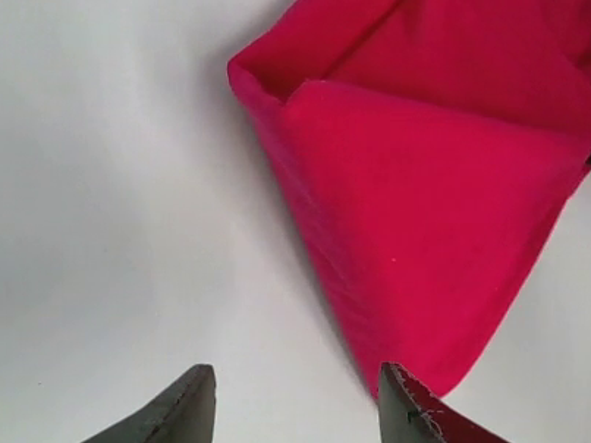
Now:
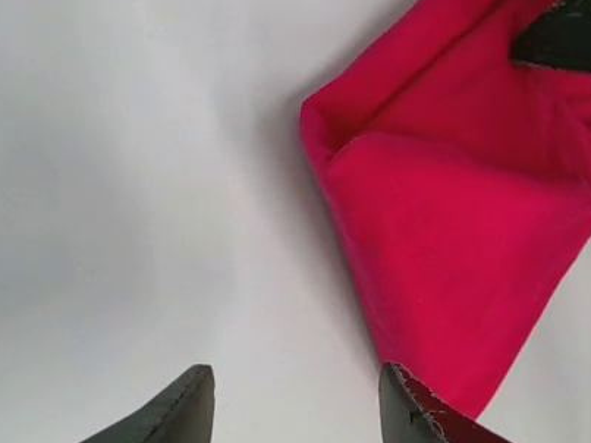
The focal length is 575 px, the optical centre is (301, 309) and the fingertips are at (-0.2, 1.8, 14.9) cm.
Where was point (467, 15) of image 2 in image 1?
out of view
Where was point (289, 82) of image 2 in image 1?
[227, 27]
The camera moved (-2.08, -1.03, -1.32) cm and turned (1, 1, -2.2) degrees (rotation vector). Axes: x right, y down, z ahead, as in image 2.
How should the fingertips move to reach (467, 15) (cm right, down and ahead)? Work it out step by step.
Match in image 1: out of view, so can't triangulate
Depth by eye ~ 24.5 cm
Right of the camera ~ 7.1 cm
Down from the camera ~ -12.7 cm
From the fingertips = (right, down, depth) - fingertips = (7.1, -12.7, 24.5) - (-0.2, 1.8, 14.9) = (7.3, -14.5, 9.6) cm
Would closing now pinch that exact spot? no
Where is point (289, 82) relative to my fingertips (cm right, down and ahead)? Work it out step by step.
Match in image 1: (227, 27)
Lens distortion: small
With the camera's turn undone = (227, 27) rotated by (-1, -1, 2.2) degrees = (228, 36)
Shift in x = 228 - 289 = -61 px
Pixels from centre = 228 - 301 = -73 px
Depth = (focal length * move right - pixels from centre * move ahead) / shift = (575 * (-2.08) - (-73) * (-1.32)) / (-61) = (-1196 - 96.36) / (-61) = -1292.36 / (-61) = 21.2 cm
Right of the camera = (x - centre x) * depth / focal length = (289 - 301) * 21.2 / 575 = -0.4 cm
Down from the camera = (y - centre y) * depth / focal length = (82 - 309) * 21.2 / 575 = -8.4 cm
From the fingertips = (right, down, depth) - fingertips = (-0.4, -8.4, 21.2) - (-0.2, 1.8, 14.9) = (-0.2, -10.2, 6.3) cm
Would closing now pinch that exact spot? no
